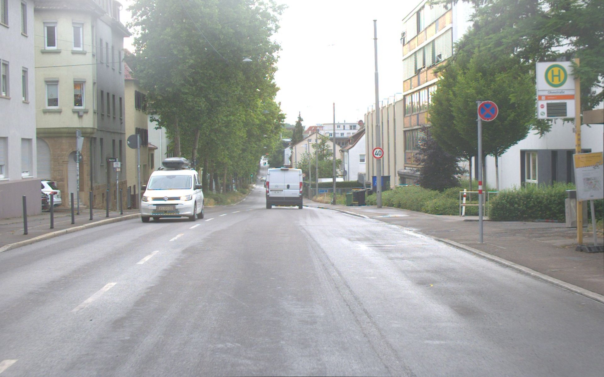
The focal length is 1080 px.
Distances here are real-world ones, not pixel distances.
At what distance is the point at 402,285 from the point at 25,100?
32.1m

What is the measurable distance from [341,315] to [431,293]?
2.62 meters

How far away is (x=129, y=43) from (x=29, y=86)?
31674 mm

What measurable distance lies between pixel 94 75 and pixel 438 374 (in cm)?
5364

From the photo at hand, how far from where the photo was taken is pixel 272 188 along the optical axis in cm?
5843

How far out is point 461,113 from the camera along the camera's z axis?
4445 centimetres

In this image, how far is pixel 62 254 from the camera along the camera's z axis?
20.6 m

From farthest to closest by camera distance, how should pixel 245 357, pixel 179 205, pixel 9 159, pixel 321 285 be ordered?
pixel 9 159, pixel 179 205, pixel 321 285, pixel 245 357

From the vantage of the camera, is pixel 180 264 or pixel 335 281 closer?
pixel 335 281

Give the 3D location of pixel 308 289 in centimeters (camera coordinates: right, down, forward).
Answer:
(11, 136, 1409)

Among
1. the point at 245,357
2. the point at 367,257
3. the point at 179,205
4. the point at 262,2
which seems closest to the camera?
the point at 245,357

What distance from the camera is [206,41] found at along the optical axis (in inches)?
2320

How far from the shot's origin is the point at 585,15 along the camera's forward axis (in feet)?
69.8

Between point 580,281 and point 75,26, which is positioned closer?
point 580,281

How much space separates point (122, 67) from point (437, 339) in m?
63.5

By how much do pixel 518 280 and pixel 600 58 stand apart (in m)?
6.74

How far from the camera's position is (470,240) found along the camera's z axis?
79.2ft

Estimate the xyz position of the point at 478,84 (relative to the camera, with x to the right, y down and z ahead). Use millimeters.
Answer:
(7086, -3938, 42841)

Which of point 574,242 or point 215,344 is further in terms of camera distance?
point 574,242

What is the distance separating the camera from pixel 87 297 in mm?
13709

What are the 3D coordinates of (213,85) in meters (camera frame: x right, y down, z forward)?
(-4.84, -5.54, 60.48)

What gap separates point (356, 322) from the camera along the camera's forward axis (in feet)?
36.2

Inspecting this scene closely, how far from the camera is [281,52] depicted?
205ft
